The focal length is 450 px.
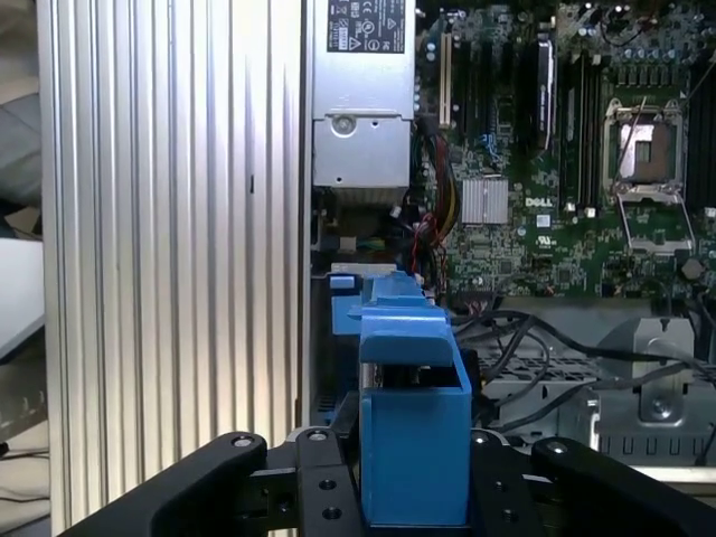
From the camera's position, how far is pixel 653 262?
0.434 m

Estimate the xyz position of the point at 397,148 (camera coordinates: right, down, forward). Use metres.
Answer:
(0.026, -0.082, 0.286)

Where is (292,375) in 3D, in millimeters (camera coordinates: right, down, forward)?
(-66, 104, 455)

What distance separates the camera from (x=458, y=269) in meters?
0.433

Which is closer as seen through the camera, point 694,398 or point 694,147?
point 694,398

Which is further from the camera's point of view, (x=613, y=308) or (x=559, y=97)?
(x=613, y=308)

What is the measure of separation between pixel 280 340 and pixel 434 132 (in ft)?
0.821

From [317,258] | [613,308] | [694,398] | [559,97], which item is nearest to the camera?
[317,258]

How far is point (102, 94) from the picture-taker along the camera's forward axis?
44.7 centimetres

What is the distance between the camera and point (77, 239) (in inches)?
17.87

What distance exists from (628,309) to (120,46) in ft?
1.910

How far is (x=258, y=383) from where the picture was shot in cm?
45.5

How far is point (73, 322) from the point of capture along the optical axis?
0.455 metres

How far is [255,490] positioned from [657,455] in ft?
1.265

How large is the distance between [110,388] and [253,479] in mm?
427

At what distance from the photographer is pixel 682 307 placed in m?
0.436

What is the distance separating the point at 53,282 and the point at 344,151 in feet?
1.189

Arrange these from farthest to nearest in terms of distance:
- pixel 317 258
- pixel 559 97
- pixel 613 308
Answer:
pixel 613 308, pixel 559 97, pixel 317 258

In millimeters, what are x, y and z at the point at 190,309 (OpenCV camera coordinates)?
(-170, 36, 451)

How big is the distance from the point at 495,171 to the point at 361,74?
0.642 feet

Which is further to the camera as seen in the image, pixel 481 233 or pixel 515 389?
pixel 481 233

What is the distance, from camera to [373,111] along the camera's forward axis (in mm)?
284

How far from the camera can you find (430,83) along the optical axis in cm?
41.9
